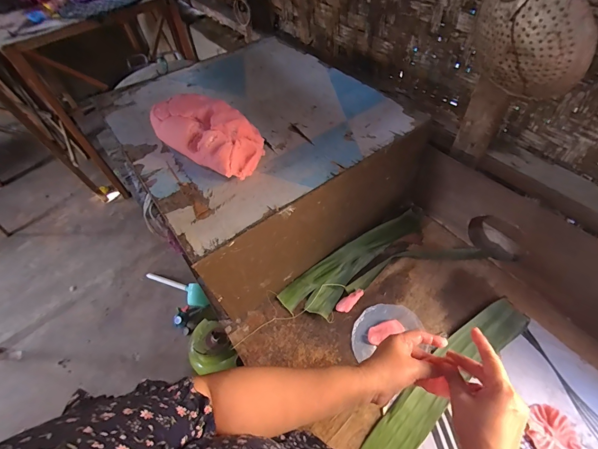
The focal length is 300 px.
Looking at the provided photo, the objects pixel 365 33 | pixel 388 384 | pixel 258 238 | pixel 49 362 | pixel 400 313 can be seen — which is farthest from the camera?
pixel 49 362

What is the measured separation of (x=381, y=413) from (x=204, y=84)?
811 millimetres

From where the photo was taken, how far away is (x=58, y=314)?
5.017ft

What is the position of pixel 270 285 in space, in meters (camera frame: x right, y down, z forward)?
(-0.058, 0.126, 0.615)

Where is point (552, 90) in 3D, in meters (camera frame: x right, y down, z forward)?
(0.358, -0.189, 0.416)

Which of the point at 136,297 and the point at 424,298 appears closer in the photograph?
the point at 424,298

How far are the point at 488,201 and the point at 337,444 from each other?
525mm

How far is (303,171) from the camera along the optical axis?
0.530 meters

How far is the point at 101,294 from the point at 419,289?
1612mm

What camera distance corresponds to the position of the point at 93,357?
132.3 cm

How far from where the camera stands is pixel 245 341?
23.39 inches

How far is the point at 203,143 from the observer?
506mm

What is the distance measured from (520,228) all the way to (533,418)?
0.328m

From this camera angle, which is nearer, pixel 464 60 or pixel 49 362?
pixel 464 60

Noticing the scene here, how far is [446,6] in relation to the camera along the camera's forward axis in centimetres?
63.6

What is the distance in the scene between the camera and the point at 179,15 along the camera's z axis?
1.504m

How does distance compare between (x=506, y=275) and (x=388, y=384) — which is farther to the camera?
(x=506, y=275)

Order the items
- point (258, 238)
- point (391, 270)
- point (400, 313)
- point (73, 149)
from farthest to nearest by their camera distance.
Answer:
1. point (73, 149)
2. point (391, 270)
3. point (400, 313)
4. point (258, 238)

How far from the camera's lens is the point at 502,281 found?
62.0 cm

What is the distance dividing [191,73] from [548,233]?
2.947 feet

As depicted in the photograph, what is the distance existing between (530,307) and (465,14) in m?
0.612

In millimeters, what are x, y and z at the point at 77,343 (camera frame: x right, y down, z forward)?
(-1021, 550, 1398)

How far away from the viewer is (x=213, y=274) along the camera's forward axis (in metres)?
0.473
